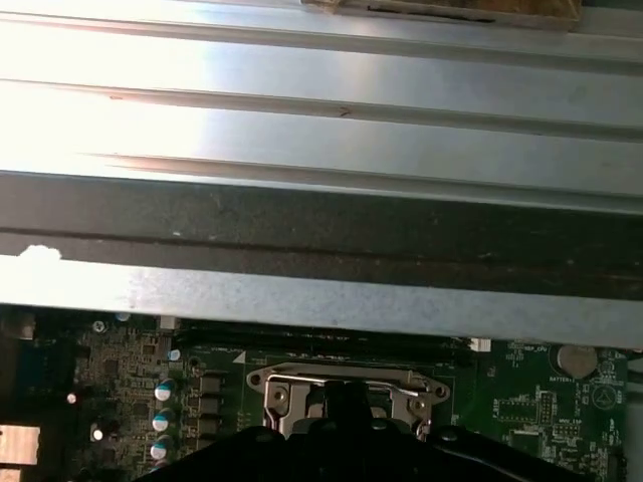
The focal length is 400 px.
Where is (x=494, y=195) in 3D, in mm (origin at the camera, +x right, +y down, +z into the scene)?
(105, -30, 237)

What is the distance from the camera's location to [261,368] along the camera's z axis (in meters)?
0.202

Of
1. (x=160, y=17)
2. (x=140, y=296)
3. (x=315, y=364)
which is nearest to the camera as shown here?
(x=140, y=296)

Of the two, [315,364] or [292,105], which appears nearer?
[315,364]

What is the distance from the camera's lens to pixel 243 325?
7.90 inches

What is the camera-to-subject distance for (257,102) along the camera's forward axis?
235mm

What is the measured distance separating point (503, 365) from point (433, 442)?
0.117 m

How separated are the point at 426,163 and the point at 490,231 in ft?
0.628

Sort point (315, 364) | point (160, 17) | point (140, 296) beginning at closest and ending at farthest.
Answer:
point (140, 296) < point (315, 364) < point (160, 17)

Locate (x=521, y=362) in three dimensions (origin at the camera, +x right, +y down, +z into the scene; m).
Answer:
(0.104, 0.060, 0.202)

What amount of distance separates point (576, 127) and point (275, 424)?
0.779ft

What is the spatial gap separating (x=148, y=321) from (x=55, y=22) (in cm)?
18.5

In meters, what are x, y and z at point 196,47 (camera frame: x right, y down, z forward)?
(-0.072, -0.116, 0.232)

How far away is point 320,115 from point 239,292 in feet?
0.654

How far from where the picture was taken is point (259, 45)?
232mm

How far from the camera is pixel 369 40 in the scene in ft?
0.763

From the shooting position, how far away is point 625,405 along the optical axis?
20.2 cm

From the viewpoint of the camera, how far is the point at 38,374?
19.6 centimetres

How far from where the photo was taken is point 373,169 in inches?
9.29

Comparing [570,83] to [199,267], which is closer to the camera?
[199,267]

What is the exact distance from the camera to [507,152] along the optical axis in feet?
0.770

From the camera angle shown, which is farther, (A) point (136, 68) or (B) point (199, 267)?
(A) point (136, 68)

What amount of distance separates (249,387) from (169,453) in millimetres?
52
